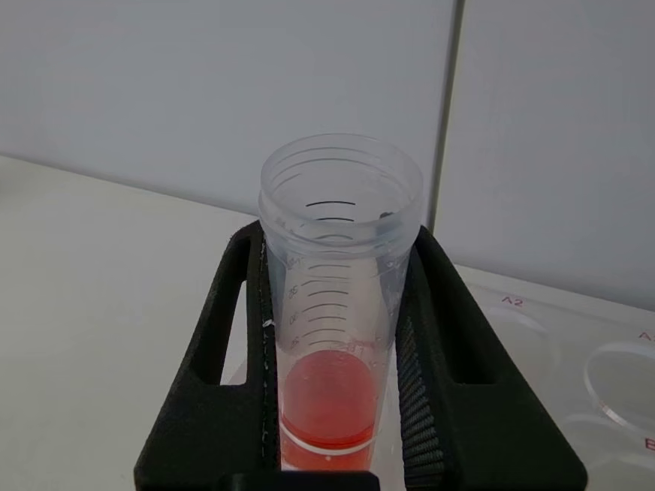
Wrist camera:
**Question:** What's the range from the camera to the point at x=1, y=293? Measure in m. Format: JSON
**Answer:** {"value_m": 0.264}

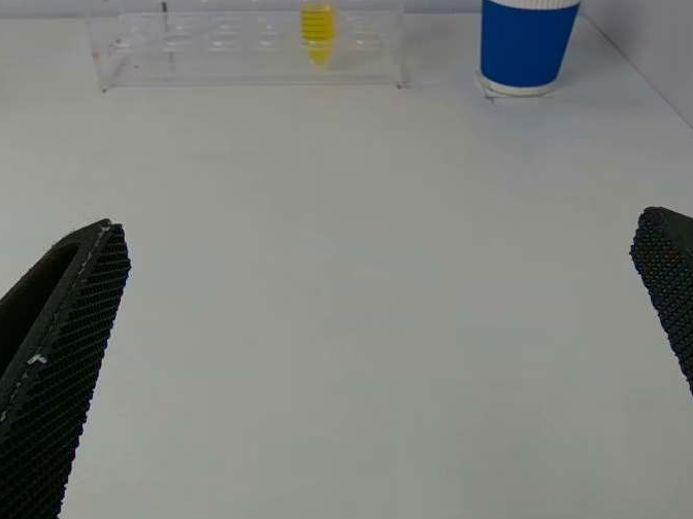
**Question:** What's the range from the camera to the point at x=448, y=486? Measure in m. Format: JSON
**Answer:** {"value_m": 0.243}

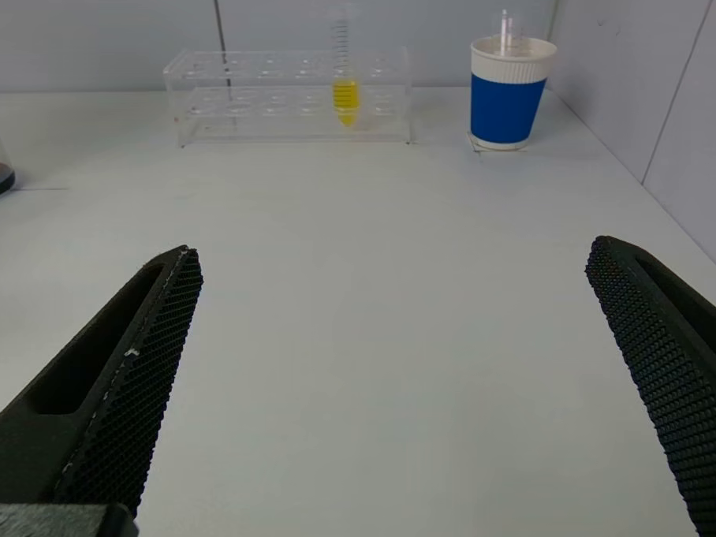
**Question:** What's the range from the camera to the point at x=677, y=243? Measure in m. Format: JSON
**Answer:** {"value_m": 0.377}

